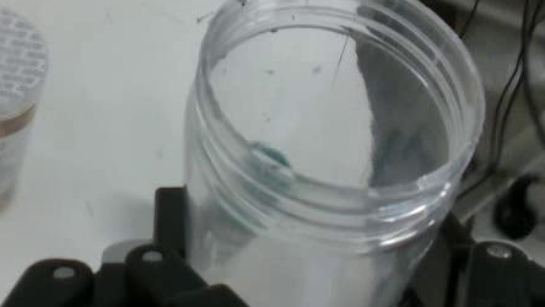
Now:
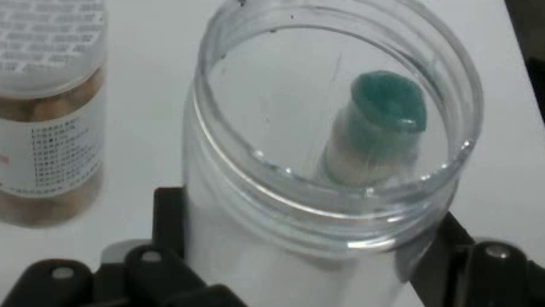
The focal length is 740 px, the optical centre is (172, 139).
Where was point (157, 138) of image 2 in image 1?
[67, 164]
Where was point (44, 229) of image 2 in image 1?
out of view
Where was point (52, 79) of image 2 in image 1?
out of view
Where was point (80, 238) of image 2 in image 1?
out of view
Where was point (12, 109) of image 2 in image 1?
out of view
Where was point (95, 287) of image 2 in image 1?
on the gripper
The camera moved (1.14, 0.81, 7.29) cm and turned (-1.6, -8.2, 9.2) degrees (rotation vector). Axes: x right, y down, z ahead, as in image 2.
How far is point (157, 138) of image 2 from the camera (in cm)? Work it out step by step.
Same point in image 1: (67, 164)
Lens distortion: small
Corrected for the turn = (67, 164) rotated by (1.6, 8.2, -9.2) degrees = (177, 151)
Shift in x = 177 - 157 = 20 px
Pixels from centre = 177 - 172 = 5 px
Depth = (focal length * move right - pixels from centre * move ahead) / shift = (740 * 1.14 - 5 * 7.29) / 20 = (843.6 - 36.45) / 20 = 807.15 / 20 = 40.4 cm
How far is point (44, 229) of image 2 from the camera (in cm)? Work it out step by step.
Same point in image 1: out of view, so can't triangulate
Depth by eye ~ 36.8 cm
